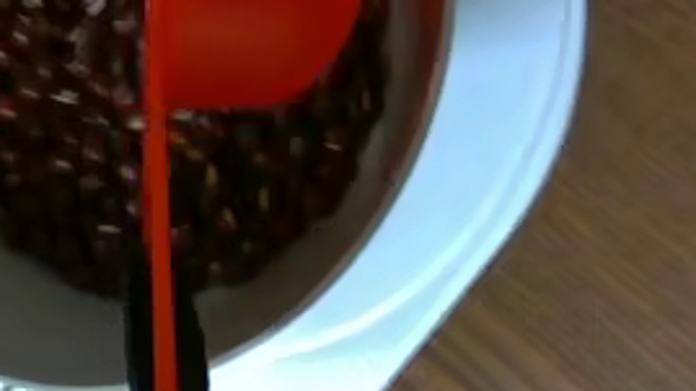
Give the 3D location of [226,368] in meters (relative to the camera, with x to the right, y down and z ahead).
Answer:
(-0.028, 0.040, 0.189)

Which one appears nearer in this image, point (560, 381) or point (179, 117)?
point (179, 117)

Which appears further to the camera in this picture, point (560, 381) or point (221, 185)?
point (560, 381)

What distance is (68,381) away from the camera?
13.2cm

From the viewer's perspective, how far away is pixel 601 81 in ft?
0.656

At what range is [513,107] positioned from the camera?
0.543 ft

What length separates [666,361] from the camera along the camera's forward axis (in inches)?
7.81

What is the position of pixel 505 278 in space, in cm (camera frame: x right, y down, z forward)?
(3.5, 2.0, 20.3)

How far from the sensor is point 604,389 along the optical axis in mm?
200

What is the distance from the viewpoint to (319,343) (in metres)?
0.176

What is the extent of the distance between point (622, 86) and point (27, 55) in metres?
0.128

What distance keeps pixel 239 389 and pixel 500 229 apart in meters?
0.067

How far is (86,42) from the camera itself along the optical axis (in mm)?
169

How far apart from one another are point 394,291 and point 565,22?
0.059 metres

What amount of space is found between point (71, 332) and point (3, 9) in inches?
2.81

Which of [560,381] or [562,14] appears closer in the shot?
[562,14]

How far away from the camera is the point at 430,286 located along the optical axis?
7.07 inches

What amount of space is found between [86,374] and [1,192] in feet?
0.187

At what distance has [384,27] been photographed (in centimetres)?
16.3

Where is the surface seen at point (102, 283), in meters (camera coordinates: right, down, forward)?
(-0.051, 0.018, 0.167)

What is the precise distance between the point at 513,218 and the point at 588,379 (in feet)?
0.152
